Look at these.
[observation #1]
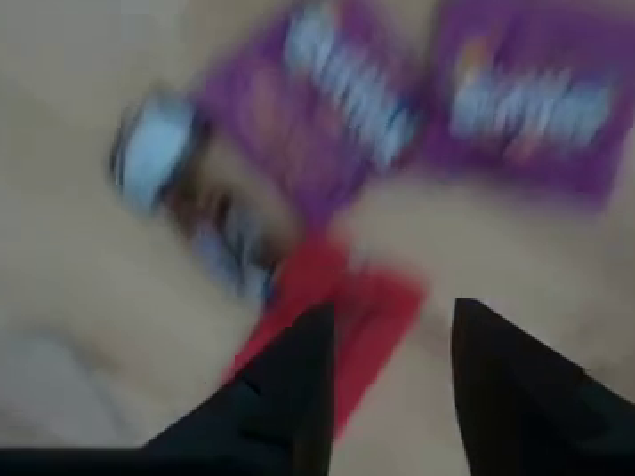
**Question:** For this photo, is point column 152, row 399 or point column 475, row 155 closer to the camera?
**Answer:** point column 475, row 155

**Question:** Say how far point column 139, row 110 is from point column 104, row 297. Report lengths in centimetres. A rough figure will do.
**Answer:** ~8 centimetres

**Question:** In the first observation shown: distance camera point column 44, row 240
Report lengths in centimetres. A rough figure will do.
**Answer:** ~24 centimetres

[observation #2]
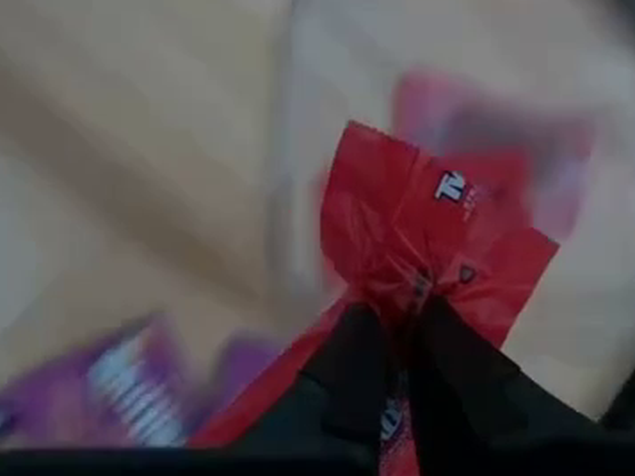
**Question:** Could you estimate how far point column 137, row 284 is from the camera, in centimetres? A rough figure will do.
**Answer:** ~26 centimetres

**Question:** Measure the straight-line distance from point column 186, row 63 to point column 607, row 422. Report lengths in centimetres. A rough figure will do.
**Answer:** ~29 centimetres

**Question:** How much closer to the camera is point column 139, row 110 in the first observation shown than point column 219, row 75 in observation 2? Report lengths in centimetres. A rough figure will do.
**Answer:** 5 centimetres

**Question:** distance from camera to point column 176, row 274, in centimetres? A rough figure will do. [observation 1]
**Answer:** ~24 centimetres

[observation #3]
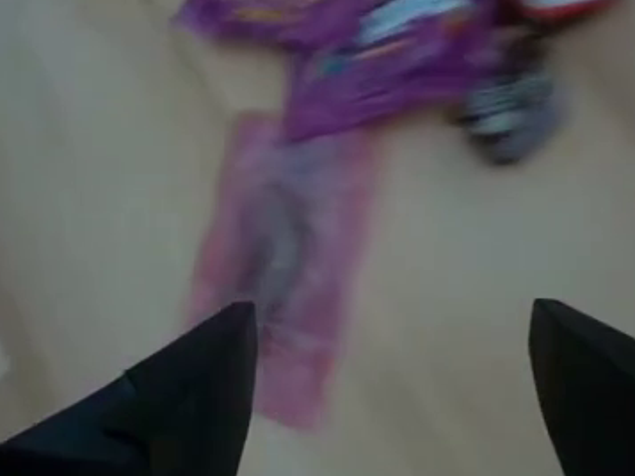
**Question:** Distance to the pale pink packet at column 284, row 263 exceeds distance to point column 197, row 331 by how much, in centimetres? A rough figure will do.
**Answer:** ~13 centimetres

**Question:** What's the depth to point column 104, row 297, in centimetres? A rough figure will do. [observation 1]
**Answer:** ~24 centimetres

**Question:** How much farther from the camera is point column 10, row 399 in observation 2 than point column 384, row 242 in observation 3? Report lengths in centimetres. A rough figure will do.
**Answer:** 3 centimetres

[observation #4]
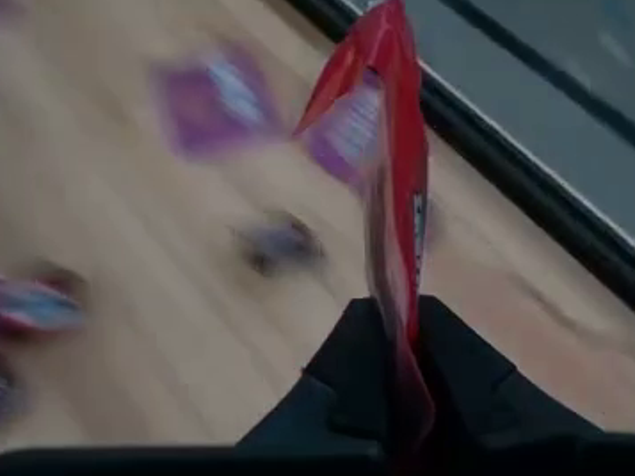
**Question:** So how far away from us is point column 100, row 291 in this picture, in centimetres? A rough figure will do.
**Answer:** ~32 centimetres

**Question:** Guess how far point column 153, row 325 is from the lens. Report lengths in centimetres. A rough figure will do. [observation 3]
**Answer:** ~23 centimetres

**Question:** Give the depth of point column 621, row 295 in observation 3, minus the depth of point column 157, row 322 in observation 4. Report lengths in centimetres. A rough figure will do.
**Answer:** -13 centimetres

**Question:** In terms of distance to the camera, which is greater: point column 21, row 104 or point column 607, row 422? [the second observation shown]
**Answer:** point column 607, row 422

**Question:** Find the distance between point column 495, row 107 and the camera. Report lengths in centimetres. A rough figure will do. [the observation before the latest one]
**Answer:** ~18 centimetres

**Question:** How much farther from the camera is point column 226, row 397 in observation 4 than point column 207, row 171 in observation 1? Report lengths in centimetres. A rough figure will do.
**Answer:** 8 centimetres

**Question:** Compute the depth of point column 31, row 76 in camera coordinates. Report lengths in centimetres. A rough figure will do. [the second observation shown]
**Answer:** ~25 centimetres

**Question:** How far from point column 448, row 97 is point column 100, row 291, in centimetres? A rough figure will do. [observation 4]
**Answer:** ~25 centimetres

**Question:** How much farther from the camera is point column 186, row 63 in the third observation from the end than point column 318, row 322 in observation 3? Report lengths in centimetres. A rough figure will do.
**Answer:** 5 centimetres

